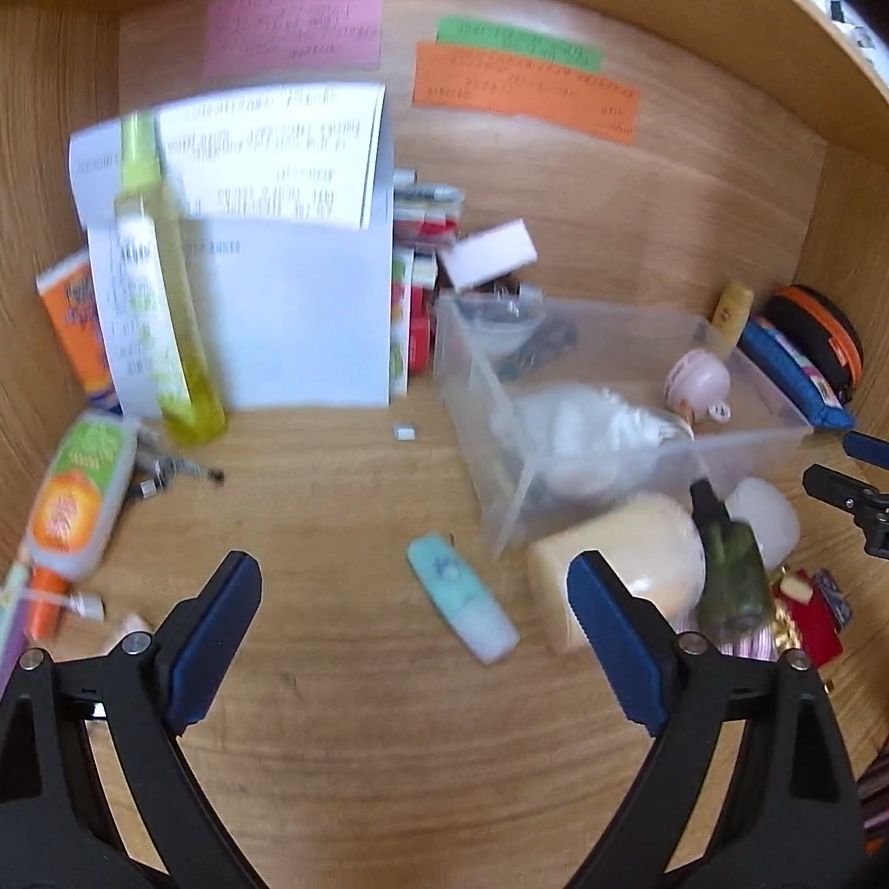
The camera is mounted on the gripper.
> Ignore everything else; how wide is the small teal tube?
about 26 millimeters
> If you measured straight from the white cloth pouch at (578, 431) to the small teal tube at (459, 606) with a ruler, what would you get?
about 114 millimeters
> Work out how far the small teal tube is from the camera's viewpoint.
about 182 millimeters
